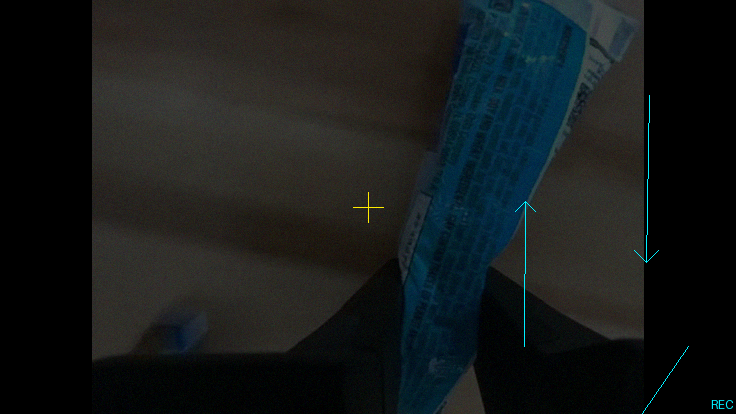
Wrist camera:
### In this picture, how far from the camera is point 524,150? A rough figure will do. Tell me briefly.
Looking through the camera, point 524,150 is about 77 millimetres away.

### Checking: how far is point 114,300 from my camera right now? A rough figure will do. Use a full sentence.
Seen from the camera, point 114,300 lies at a depth of 135 millimetres.

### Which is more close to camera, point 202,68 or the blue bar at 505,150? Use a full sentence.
Of the blue bar at 505,150 and point 202,68, the one nearer the lens is the blue bar at 505,150.

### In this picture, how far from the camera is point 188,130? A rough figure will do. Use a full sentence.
Seen from the camera, point 188,130 lies at a depth of 120 millimetres.

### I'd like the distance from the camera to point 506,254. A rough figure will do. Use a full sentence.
In this image, the depth of point 506,254 is roughly 121 millimetres.

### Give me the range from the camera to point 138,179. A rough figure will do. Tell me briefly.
Point 138,179 sits 126 millimetres from the camera.

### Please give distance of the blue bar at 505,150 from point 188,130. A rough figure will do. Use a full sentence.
The straight-line distance between the blue bar at 505,150 and point 188,130 is 96 millimetres.

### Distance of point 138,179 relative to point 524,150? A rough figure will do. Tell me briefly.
The 3D distance between point 524,150 and point 138,179 comes to 118 millimetres.

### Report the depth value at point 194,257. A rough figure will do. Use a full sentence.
From the look of it, point 194,257 is 131 millimetres from the camera.

